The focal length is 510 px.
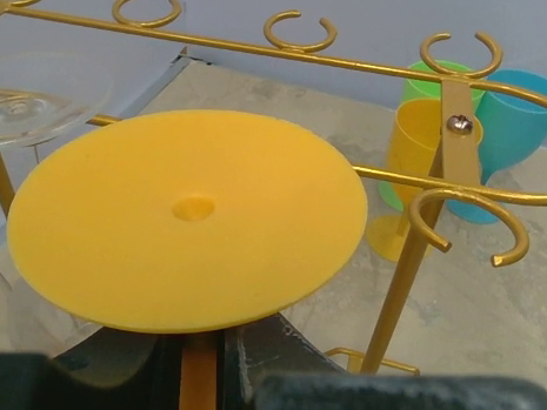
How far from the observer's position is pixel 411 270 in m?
0.247

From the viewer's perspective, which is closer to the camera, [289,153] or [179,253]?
[179,253]

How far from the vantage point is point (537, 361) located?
0.502 meters

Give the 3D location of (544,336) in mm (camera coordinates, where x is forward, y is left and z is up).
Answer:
(522, -268, -130)

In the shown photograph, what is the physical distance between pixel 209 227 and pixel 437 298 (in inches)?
19.27

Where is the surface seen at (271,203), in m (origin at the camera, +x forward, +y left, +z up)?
(0.106, 0.001, 0.000)

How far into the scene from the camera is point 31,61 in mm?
197

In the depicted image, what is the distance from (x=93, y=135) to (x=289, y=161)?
49 mm

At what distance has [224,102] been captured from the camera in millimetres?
782

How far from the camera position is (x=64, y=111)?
165 mm

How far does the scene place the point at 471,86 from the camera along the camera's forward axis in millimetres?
219

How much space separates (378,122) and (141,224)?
2.313 ft

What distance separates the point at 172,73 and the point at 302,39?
0.745 feet

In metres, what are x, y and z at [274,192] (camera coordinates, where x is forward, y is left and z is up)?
(0.109, 0.000, 0.003)

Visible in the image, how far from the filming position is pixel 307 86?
33.94 inches

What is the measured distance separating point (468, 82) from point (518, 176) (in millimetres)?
538

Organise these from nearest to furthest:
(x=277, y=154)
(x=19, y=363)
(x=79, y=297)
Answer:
1. (x=19, y=363)
2. (x=79, y=297)
3. (x=277, y=154)

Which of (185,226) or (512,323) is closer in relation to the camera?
(185,226)

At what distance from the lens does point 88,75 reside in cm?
18.4

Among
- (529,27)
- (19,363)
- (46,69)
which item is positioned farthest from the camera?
(529,27)

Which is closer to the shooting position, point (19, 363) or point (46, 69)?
point (19, 363)

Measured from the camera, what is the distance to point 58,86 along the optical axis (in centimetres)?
17.9
